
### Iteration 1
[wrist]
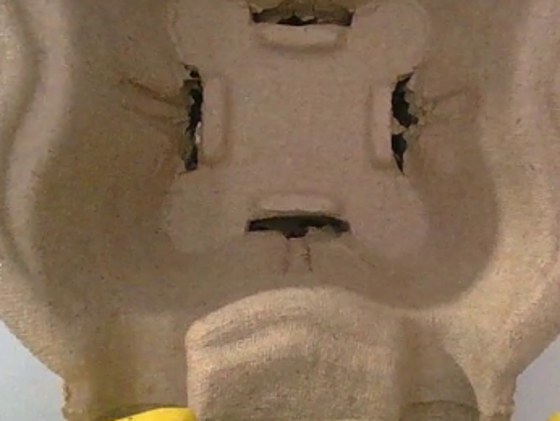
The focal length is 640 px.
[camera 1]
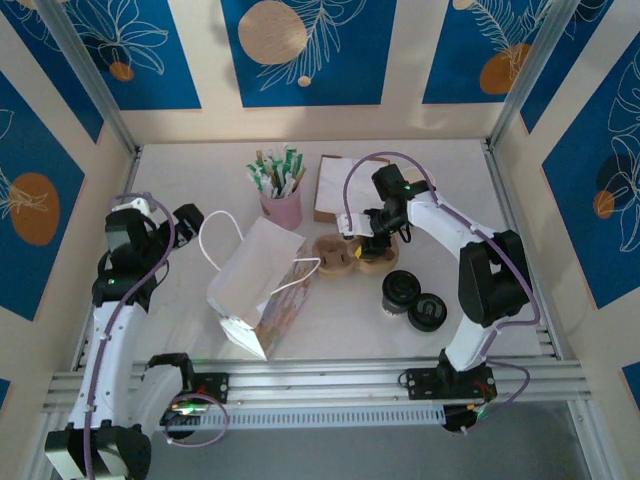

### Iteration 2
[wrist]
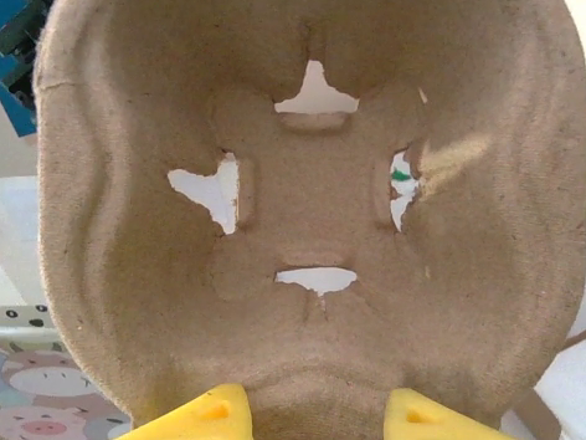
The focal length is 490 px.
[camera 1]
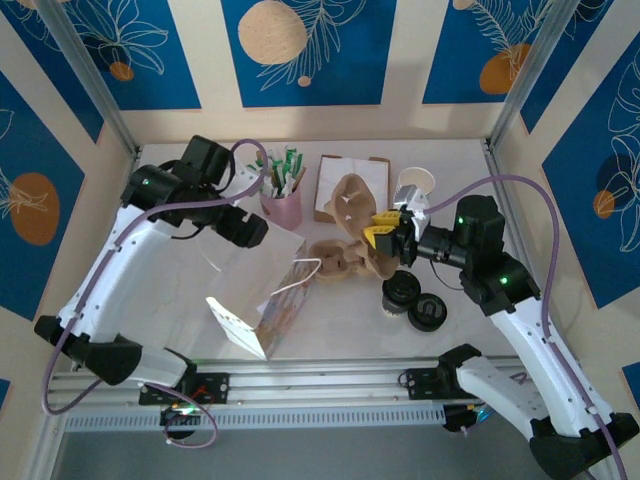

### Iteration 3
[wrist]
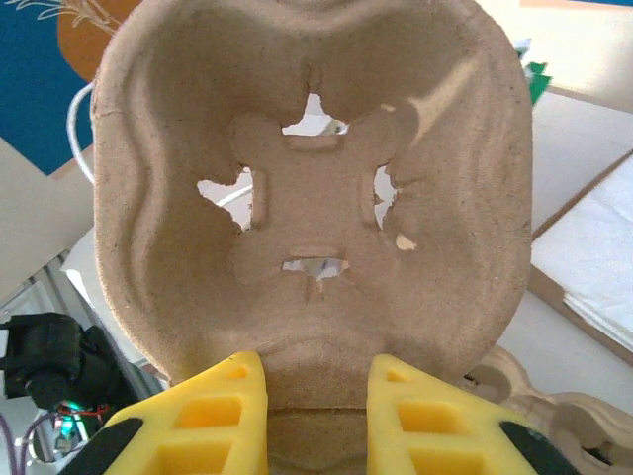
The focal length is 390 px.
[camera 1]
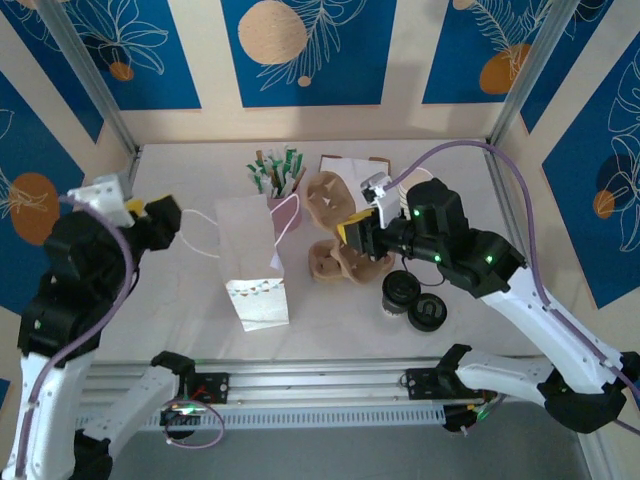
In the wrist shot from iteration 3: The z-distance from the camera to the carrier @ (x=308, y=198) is 5 in.
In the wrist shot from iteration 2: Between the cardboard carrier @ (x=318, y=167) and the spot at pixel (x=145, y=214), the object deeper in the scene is the cardboard carrier @ (x=318, y=167).
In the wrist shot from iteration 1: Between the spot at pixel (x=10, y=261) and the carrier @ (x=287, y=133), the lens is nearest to the spot at pixel (x=10, y=261).
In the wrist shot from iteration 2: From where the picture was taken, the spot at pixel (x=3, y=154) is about 28 in away.
